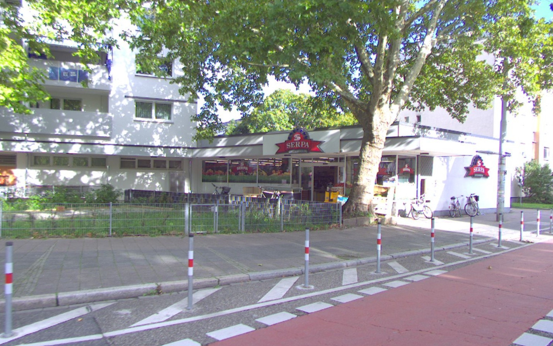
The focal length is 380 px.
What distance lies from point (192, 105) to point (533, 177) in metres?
32.2

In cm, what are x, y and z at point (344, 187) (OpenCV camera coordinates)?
(340, 74, 1988)

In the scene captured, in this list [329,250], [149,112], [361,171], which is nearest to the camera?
[329,250]

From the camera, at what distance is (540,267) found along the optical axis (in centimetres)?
823

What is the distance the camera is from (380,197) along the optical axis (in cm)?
1792

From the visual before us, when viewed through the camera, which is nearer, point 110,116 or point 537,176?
point 110,116

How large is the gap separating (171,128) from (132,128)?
7.98 ft

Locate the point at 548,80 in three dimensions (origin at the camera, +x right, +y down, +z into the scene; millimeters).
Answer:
(12328, -4027, 19010)

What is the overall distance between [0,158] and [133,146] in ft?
30.3

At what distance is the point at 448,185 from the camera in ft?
69.5

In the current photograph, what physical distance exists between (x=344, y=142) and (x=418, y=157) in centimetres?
417

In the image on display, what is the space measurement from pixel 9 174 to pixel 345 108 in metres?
19.1

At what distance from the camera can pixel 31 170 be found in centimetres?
2107

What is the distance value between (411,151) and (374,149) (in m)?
4.50

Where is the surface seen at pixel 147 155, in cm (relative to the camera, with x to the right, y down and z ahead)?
(-790, -103, 2290)

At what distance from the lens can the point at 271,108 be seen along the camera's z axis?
198ft

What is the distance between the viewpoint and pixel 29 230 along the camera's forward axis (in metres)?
9.09

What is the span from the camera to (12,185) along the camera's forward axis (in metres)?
20.5

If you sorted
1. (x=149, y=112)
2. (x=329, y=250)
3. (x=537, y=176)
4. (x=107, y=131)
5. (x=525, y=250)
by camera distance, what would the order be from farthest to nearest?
1. (x=537, y=176)
2. (x=149, y=112)
3. (x=107, y=131)
4. (x=525, y=250)
5. (x=329, y=250)

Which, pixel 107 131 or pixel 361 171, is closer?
pixel 361 171

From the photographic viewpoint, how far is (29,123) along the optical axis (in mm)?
20777

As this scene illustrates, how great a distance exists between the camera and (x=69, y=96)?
23.0 m
